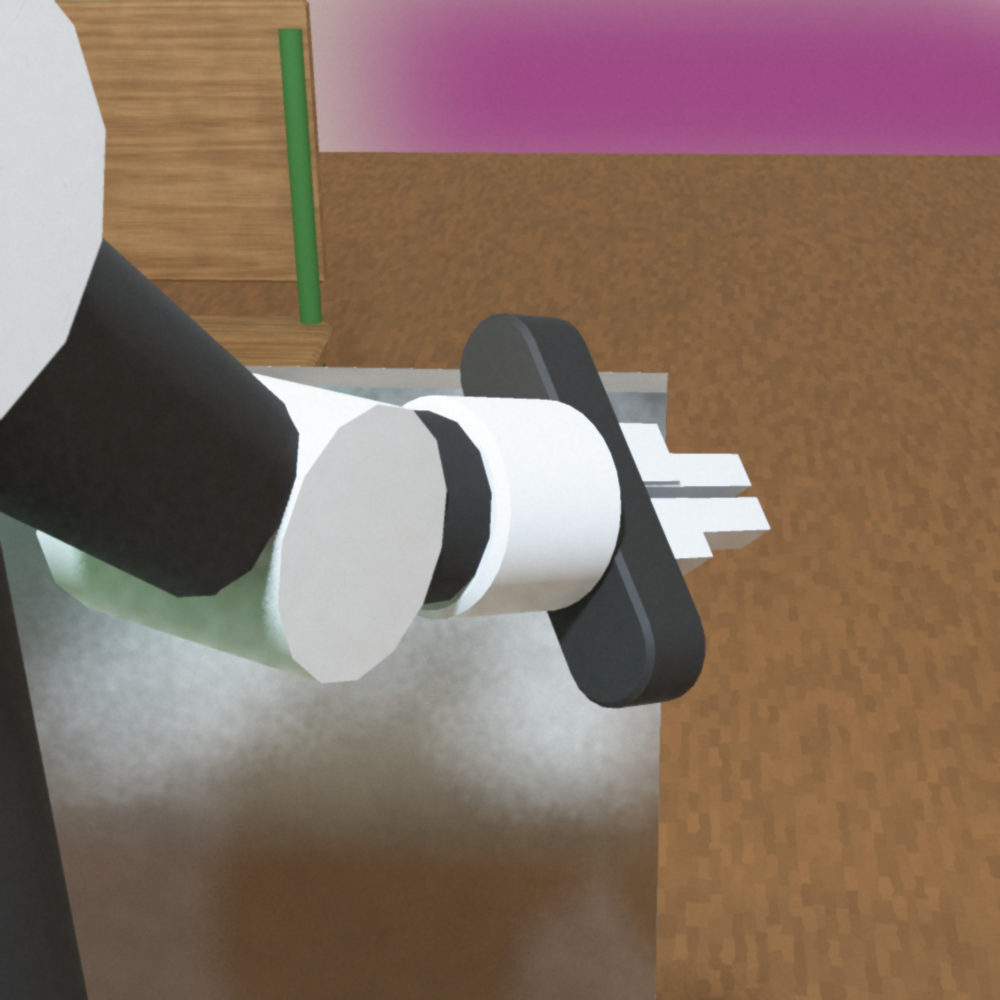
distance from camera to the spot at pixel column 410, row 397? 693 mm
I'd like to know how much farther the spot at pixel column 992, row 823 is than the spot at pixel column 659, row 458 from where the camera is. 1393 mm
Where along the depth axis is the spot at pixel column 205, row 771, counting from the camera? 780 mm
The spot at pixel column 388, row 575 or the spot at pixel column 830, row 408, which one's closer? the spot at pixel column 388, row 575
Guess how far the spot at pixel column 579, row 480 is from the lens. 571 mm
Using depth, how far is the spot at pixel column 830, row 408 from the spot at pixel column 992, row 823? 1212 mm
